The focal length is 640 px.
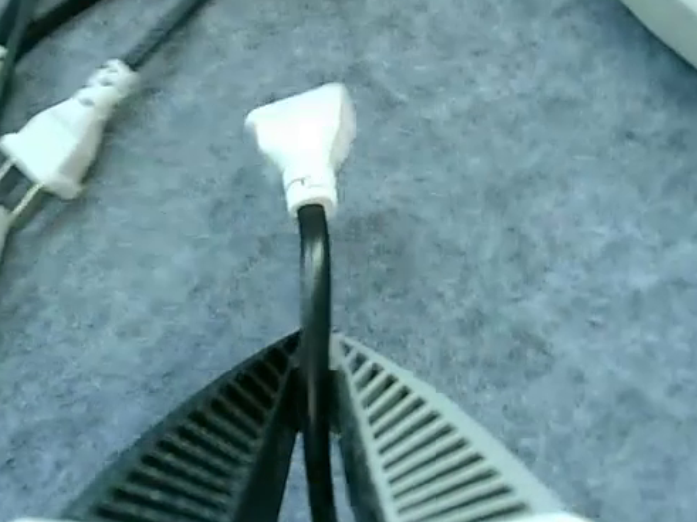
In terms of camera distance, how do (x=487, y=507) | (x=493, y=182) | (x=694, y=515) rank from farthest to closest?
1. (x=493, y=182)
2. (x=694, y=515)
3. (x=487, y=507)

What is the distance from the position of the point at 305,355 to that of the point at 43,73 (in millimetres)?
141

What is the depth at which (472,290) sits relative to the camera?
0.157m

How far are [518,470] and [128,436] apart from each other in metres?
0.112

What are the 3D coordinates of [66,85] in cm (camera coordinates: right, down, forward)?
(-8.7, -5.4, 19.7)

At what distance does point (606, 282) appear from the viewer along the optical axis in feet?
0.496

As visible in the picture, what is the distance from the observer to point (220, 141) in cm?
18.1

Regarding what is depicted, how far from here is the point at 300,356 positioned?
0.122 meters

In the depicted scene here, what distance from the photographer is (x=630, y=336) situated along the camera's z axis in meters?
0.148

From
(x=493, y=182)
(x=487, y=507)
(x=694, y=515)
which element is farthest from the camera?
(x=493, y=182)

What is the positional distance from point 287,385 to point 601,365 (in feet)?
0.247

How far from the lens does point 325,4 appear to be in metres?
0.185

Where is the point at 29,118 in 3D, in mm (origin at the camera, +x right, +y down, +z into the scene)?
(-99, -44, 198)

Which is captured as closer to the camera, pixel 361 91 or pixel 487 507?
pixel 487 507

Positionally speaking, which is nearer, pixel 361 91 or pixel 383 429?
pixel 383 429

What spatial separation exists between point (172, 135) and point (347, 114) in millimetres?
70

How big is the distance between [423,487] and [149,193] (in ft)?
0.411

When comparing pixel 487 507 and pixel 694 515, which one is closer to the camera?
pixel 487 507

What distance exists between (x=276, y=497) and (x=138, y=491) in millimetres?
30

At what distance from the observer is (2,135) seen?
0.198m

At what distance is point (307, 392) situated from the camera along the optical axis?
0.121 metres

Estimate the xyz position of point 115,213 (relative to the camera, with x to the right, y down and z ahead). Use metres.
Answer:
(-0.066, -0.014, 0.183)

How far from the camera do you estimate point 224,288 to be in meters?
0.171
